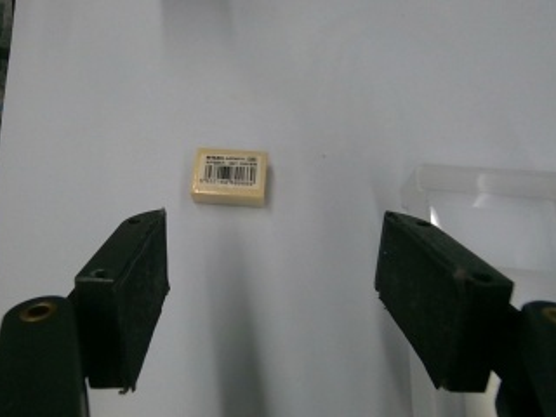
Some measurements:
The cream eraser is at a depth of 0.165 m.
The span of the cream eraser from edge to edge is 0.031 m.
